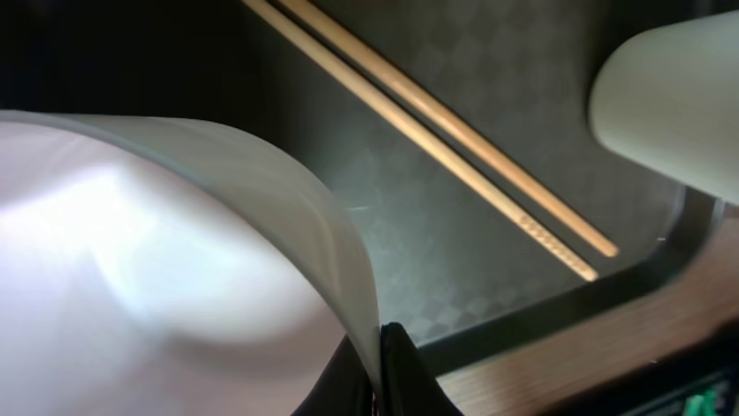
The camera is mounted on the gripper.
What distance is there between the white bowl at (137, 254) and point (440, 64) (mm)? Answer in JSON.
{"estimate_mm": 137}
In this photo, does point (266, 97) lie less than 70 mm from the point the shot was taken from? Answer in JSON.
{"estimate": false}
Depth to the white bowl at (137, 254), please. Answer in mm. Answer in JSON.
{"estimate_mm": 131}
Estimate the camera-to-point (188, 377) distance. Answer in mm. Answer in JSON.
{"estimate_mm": 136}
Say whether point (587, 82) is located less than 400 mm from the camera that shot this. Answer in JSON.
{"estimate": true}
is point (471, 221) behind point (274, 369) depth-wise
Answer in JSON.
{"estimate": true}
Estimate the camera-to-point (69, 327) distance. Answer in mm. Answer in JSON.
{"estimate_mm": 116}
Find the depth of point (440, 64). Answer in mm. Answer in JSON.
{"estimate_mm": 156}
